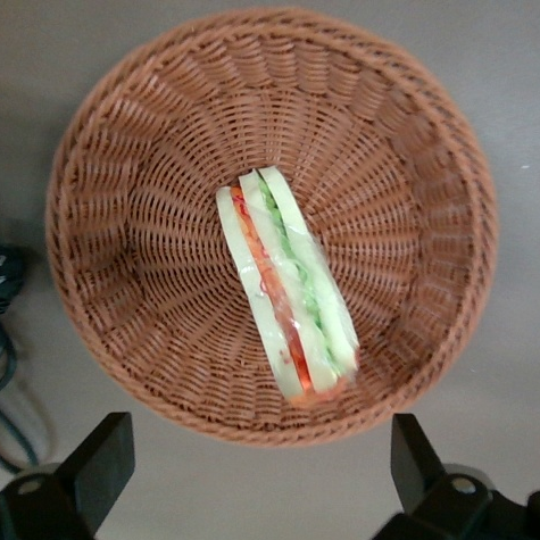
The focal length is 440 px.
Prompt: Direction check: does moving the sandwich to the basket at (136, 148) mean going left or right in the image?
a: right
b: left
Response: b

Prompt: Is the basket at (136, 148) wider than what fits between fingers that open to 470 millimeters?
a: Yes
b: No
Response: b

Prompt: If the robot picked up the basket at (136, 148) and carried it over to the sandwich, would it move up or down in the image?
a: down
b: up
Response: a

